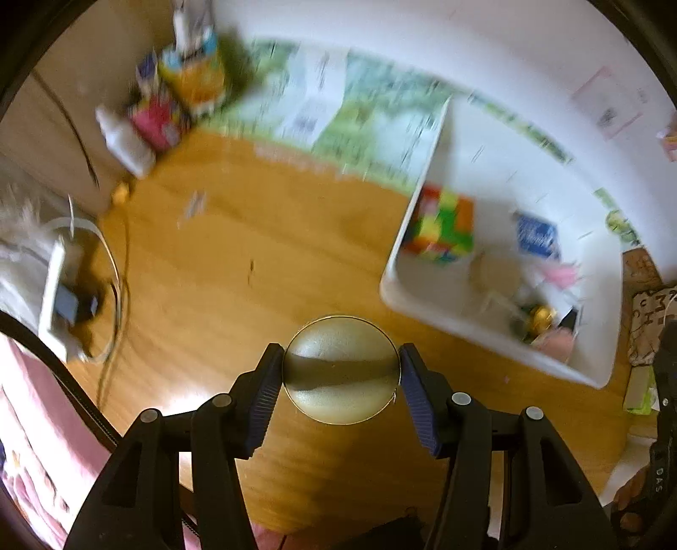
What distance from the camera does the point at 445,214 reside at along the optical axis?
0.196 meters

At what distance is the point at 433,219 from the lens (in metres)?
0.194

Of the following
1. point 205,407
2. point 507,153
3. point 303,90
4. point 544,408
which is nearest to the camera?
point 205,407

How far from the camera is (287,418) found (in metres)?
0.211

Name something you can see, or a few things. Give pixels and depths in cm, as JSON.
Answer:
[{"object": "round gold disc", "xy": [341, 369], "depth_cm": 10.2}, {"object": "white box", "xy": [486, 180], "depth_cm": 26.8}, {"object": "wooden desk", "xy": [254, 275], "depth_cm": 23.8}, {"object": "white bin", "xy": [466, 326], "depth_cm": 21.0}]

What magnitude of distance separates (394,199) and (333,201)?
6.5 cm

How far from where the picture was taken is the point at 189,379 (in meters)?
0.214

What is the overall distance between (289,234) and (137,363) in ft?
0.734

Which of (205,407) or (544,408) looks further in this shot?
(544,408)

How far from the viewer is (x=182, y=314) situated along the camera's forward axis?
0.747 ft

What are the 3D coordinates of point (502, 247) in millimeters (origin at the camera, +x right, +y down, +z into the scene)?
(179, -39, 243)

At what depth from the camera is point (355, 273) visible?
0.241m

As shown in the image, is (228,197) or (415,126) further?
(415,126)

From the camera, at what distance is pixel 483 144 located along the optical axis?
26.5 cm

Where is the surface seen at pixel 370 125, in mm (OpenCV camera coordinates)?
(39, -197, 281)

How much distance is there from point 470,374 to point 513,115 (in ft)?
0.957

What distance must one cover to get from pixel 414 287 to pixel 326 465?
0.624ft

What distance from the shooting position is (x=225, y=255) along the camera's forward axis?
24.2 centimetres
